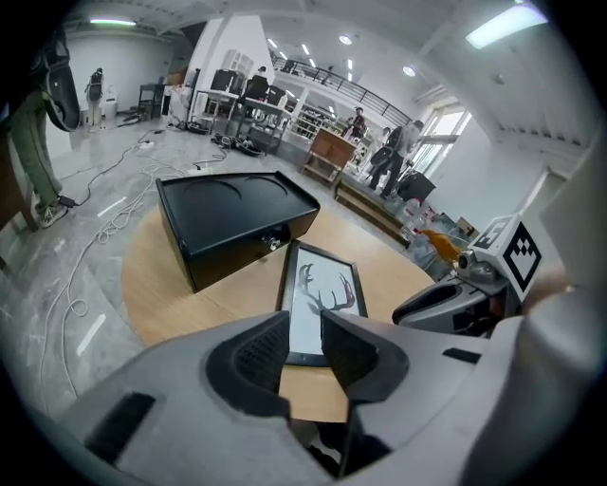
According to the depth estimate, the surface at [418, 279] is 0.4 metres from the camera.
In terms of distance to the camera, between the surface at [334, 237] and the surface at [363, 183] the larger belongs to the surface at [363, 183].
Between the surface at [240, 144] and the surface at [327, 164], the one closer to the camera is the surface at [240, 144].
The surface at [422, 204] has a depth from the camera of 2.4 metres.
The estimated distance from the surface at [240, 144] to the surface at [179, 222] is 2.2 metres.
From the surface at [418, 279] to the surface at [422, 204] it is 3.0 metres.
